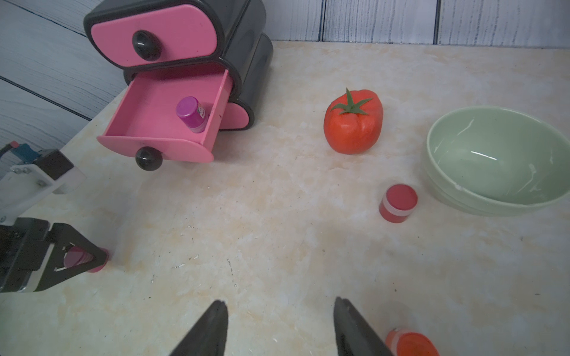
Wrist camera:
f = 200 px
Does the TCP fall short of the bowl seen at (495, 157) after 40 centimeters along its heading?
Nope
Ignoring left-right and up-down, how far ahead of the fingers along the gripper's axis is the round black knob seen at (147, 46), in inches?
8.8
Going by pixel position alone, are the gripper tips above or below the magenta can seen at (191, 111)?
Below
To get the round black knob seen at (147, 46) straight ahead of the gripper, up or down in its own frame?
up
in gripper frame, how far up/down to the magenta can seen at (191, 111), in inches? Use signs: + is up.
+2.2
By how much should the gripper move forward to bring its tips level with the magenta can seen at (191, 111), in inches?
8.1
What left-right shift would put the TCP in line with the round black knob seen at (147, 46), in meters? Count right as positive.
-0.165
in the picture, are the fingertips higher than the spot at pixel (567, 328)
Yep
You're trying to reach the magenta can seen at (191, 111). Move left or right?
left
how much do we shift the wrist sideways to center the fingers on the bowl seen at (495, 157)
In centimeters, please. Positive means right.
+23.9
